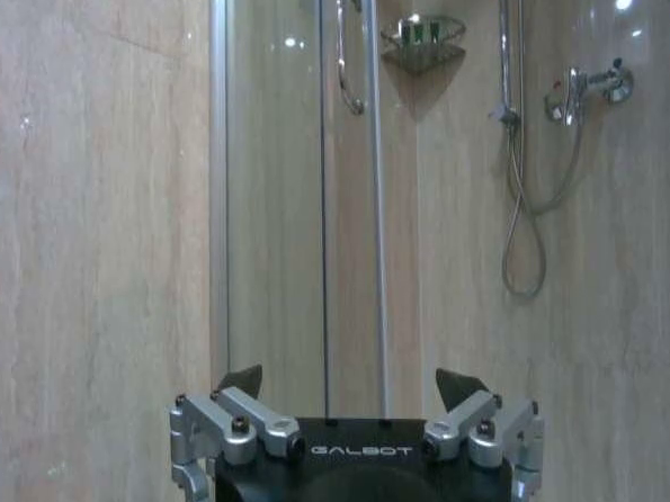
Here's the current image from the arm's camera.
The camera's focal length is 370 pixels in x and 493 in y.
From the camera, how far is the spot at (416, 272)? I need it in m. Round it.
approx. 1.44 m

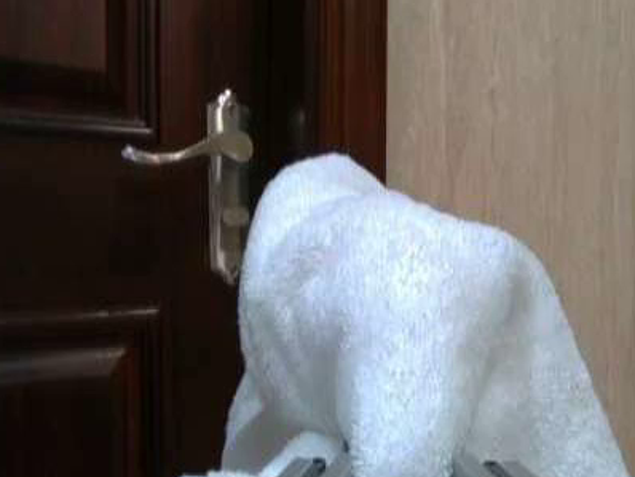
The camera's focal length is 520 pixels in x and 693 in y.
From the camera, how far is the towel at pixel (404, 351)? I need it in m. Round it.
approx. 0.17 m

